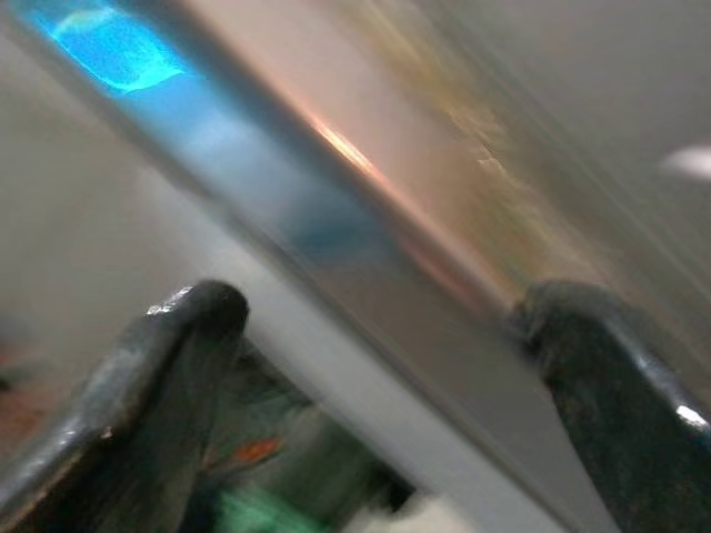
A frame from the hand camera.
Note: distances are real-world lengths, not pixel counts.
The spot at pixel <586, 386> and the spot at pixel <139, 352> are 0.075 meters apart.
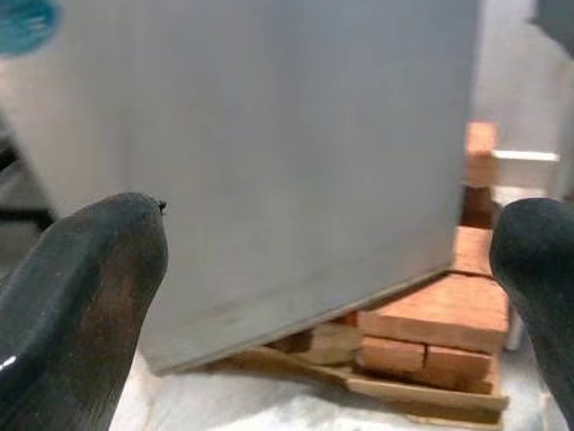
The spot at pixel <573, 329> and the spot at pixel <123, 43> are 0.418 meters apart.
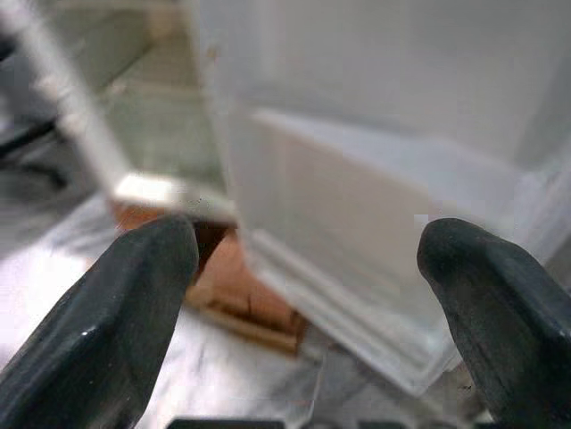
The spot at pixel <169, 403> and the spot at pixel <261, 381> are 0.200 meters apart.
